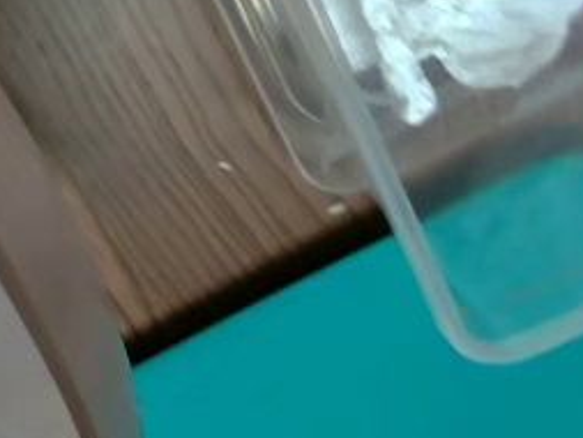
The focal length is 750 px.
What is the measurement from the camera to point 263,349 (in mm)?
319

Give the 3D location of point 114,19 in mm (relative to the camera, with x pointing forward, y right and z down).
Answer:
(231, -56, -63)

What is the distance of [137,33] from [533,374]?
25.8cm

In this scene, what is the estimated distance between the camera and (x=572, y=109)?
290 millimetres

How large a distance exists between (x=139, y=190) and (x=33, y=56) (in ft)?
0.202

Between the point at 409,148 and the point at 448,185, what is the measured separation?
21 millimetres

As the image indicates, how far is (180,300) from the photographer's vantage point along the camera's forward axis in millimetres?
296

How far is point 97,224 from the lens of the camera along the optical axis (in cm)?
26.6

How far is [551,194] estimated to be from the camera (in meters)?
0.285

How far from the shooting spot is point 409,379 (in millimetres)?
359

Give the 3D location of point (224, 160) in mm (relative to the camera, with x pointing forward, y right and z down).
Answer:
(270, -25, -21)

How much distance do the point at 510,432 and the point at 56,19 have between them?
0.308m

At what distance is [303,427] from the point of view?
13.94 inches

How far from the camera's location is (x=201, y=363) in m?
0.312

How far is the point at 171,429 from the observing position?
1.074ft

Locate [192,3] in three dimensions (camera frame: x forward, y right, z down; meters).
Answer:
(0.237, -0.032, -0.068)

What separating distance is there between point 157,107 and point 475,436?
0.249 m

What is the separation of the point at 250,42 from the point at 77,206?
8.2 cm
